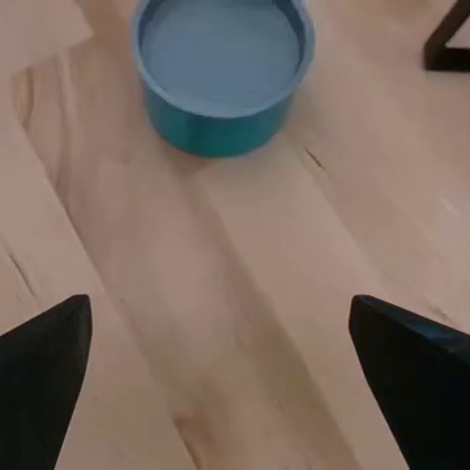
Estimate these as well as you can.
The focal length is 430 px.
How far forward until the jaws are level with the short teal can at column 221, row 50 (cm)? 7.4
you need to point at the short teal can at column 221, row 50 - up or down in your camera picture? up
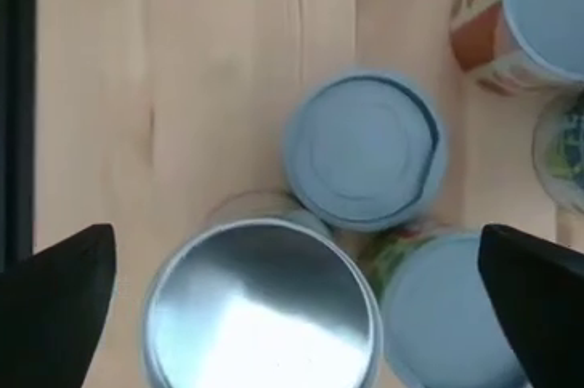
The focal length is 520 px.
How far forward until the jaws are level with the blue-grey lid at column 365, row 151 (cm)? 10.3
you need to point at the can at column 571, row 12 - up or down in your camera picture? up
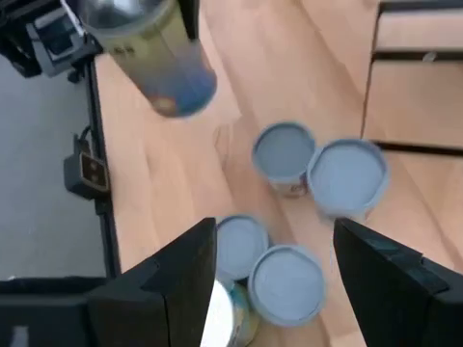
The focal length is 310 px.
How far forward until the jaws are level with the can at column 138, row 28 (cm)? 11.8
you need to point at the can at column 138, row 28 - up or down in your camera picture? up
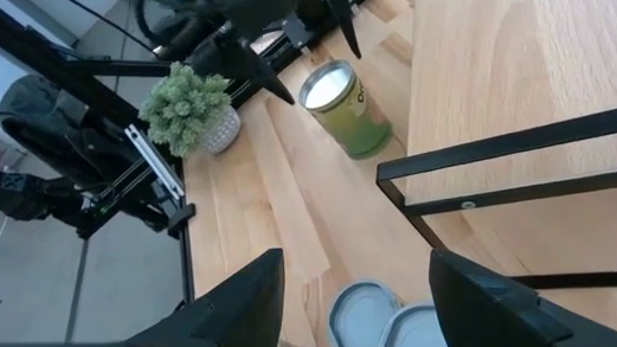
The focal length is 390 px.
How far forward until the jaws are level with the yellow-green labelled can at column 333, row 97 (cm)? 30.7
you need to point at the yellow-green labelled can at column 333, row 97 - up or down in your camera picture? up
